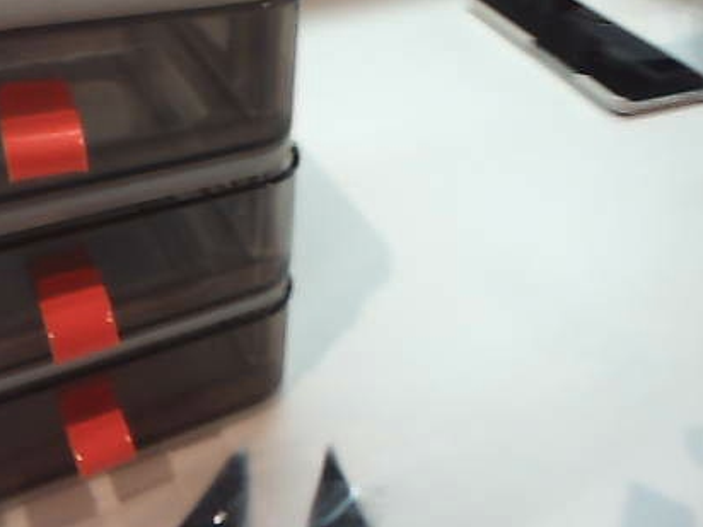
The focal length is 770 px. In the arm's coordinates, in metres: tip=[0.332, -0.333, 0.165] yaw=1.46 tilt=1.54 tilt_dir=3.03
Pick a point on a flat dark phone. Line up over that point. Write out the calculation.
Flat dark phone: pixel (587, 46)
Spot straight below the gripper: below the picture
Offset right in the picture ≈ 0.156 m
Offset up in the picture ≈ 0.410 m
Picture right, in the arm's axes = (cos(yaw), sin(yaw)) = (cos(1.46), sin(1.46)) = (0.111, 0.994)
Picture up, in the arm's axes = (-sin(yaw), cos(yaw)) = (-0.994, 0.111)
Move = offset right · picture right + offset up · picture up = 0.156 · (0.111, 0.994) + 0.410 · (-0.994, 0.111) = (-0.390, 0.201) m
New position = tip + move = (0.332, -0.333) + (-0.390, 0.201) = (-0.058, -0.132) m
Distance to move = √((-0.390)² + 0.201²) = 0.439 m
Lined up to begin with (within 0.02 m)? 0.439 ≥ 0.02, so no
